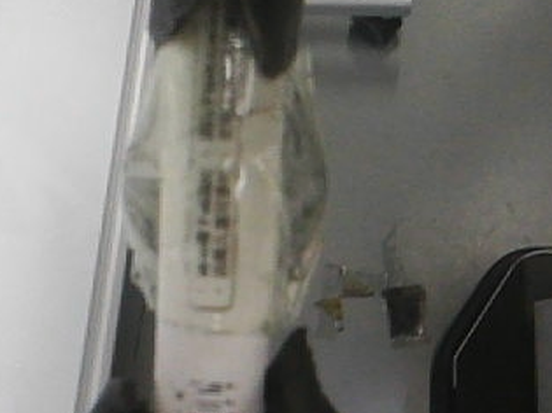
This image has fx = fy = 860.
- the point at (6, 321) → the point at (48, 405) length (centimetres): 4.6
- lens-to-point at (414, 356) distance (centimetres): 99.8
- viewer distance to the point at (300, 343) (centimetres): 11.7
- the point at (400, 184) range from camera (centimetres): 105.9
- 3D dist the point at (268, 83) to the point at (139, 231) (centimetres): 2.7
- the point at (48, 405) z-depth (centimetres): 39.1
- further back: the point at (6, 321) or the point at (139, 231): point at (6, 321)
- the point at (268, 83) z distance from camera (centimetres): 10.5
